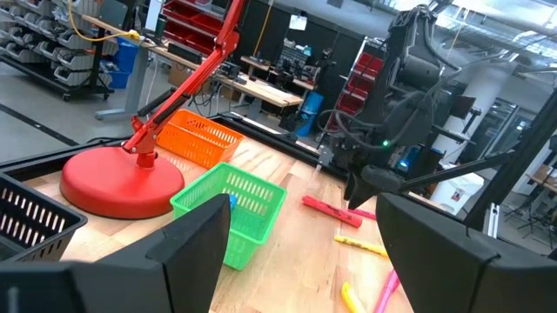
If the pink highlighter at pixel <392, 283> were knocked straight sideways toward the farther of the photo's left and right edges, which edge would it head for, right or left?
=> Left.
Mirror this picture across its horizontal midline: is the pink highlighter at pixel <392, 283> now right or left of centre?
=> Right.
